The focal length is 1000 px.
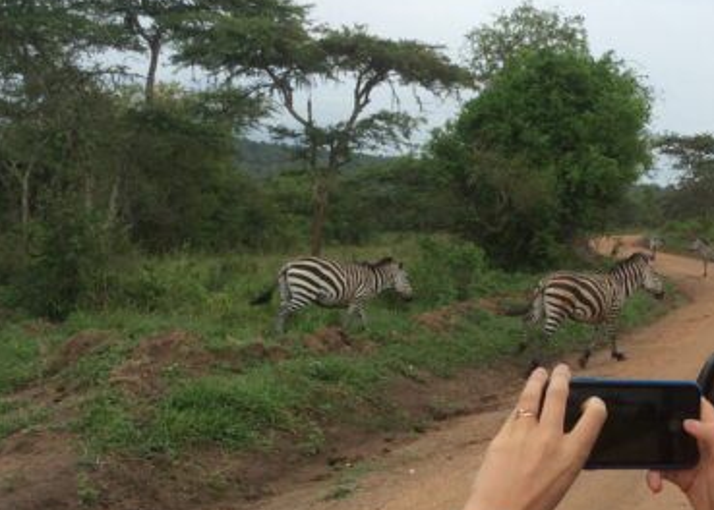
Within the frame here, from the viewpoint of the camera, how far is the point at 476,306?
48.2ft

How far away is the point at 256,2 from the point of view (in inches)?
976

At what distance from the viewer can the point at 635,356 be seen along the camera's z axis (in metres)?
12.0

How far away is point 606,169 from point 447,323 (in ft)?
32.6

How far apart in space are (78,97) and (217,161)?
657 cm

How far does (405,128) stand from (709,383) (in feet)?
66.1

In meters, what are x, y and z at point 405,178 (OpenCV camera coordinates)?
(1.13, -1.73, 23.04)

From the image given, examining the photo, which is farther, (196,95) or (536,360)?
(196,95)

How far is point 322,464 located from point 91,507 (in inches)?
72.1

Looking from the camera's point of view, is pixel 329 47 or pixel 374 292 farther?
pixel 329 47

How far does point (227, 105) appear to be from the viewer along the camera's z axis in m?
22.3

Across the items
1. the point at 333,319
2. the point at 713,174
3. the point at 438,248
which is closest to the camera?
the point at 333,319

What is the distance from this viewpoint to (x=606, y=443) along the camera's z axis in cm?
140

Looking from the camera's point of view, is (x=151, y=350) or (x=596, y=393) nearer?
(x=596, y=393)

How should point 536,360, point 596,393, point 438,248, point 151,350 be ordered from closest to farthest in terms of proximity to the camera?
point 596,393, point 151,350, point 536,360, point 438,248

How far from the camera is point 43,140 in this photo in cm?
1962

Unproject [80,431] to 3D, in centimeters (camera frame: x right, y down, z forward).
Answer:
(-196, 127, 734)

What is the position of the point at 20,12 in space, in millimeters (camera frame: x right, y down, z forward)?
(-6608, -4773, 21226)

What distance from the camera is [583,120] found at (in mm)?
22114

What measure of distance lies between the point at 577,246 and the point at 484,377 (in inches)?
501

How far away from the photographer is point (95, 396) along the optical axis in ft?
26.5

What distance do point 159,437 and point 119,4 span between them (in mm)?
17750

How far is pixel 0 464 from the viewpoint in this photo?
22.6 feet
